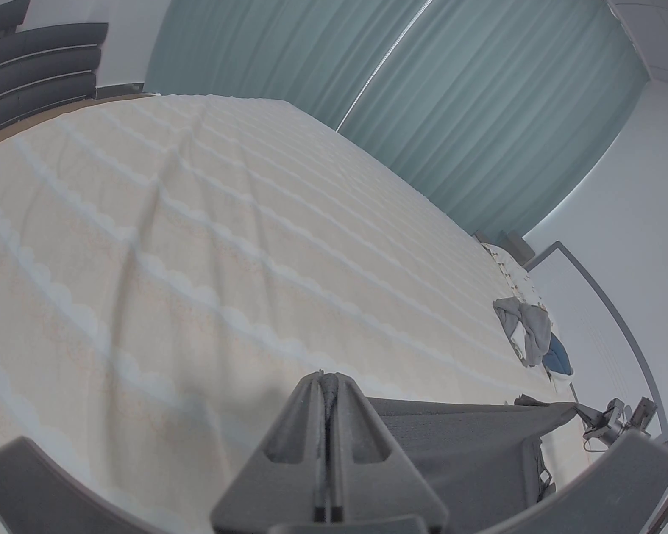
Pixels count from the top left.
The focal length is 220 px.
What's the camera depth reading for the spot at [401, 191]? Answer in a sentence.
Answer:
I'd say 87.3 cm.
Check whether the distance from the camera to the spot at [201, 393] is below 6 cm. (yes/no)
Answer:
no
Is the spot at [311, 151] farther from the camera than the spot at [370, 114], or is it the other way around? Answer in a sentence.
Answer:
I'd go with the spot at [370, 114].
